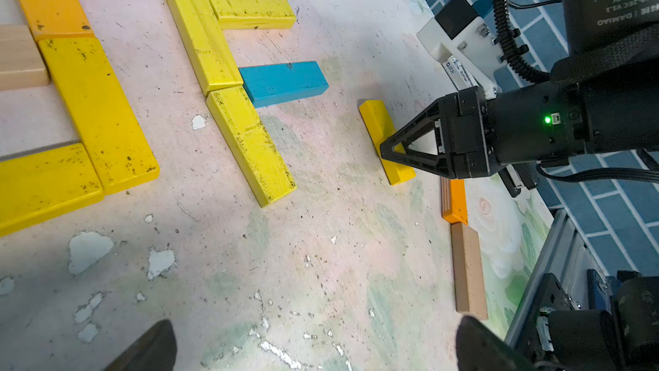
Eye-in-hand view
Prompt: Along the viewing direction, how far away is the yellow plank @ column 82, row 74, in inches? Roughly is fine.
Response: 7 in.

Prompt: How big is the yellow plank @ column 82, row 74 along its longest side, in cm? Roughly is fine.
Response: 9 cm.

